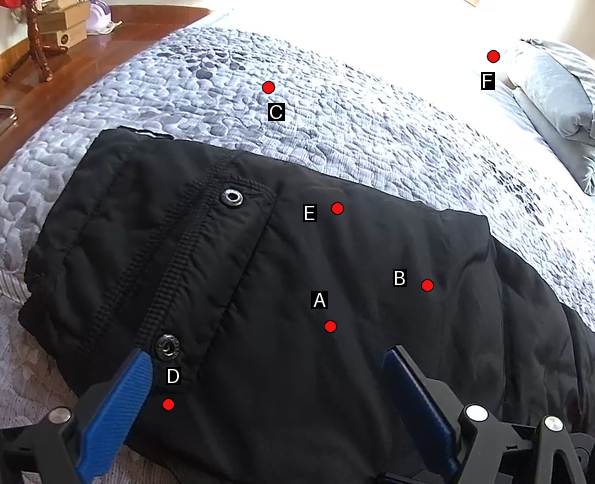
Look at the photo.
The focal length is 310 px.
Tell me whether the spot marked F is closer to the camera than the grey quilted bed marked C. no
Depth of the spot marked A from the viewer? 15.7 cm
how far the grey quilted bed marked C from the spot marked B 32.8 cm
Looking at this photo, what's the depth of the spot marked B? 19.0 cm
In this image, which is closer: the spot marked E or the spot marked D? the spot marked D
